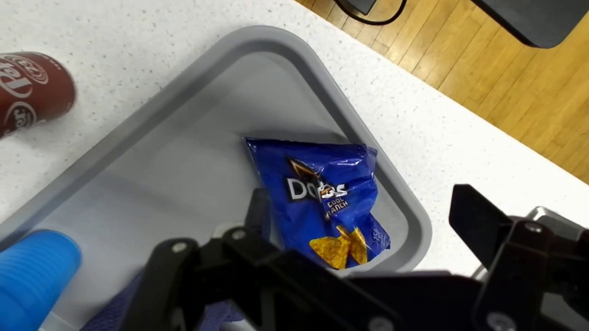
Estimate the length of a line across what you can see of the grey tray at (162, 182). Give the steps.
Actual size ≈ 30.4 cm
Edge pixels: (65, 233), (330, 76)
Apparent size = √((330 − 65)² + (233 − 76)²) = 308 px
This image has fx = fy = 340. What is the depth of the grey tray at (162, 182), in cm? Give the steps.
Depth = focal length × actual size / apparent size = 340 × 30.4 / 308 = 33.6 cm
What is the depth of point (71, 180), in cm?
30.6
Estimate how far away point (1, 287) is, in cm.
25.5
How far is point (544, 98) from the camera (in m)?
1.227
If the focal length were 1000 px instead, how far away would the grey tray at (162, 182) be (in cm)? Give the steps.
Depth = focal length × actual size / apparent size = 1000 × 30.4 / 308 = 98.7 cm
